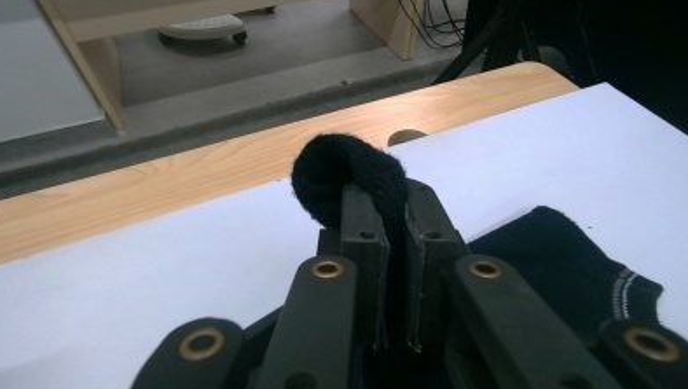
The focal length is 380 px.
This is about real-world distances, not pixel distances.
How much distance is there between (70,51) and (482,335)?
140.5 cm

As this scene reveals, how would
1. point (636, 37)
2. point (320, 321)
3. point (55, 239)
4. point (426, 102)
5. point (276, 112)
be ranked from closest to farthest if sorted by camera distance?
point (320, 321) → point (55, 239) → point (426, 102) → point (636, 37) → point (276, 112)

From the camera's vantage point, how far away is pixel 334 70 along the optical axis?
1.578m

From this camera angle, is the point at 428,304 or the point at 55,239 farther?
the point at 55,239

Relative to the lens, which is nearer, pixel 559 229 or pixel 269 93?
pixel 559 229

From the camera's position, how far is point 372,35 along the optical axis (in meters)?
1.777

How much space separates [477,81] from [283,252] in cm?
34.4

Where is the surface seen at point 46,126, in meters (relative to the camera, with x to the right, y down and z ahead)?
(-0.953, -0.218, 1.205)

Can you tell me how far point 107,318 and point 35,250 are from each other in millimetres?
118

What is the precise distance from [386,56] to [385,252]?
1.698 metres

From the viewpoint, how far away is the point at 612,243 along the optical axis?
29.4 centimetres

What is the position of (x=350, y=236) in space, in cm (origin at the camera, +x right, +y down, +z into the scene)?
(0.1, 0.9, 8.0)

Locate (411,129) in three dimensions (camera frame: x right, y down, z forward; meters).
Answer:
(0.074, -0.071, 0.417)

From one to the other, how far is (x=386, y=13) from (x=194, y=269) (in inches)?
63.55

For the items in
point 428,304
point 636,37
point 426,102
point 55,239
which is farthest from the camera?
point 636,37

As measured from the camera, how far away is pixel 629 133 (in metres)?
0.379

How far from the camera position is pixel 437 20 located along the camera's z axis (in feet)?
5.264

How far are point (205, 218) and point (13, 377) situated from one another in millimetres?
151

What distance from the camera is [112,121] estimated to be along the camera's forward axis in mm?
1289

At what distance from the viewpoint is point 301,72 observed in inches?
61.90

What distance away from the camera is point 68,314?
0.859ft

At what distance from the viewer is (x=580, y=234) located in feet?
0.910
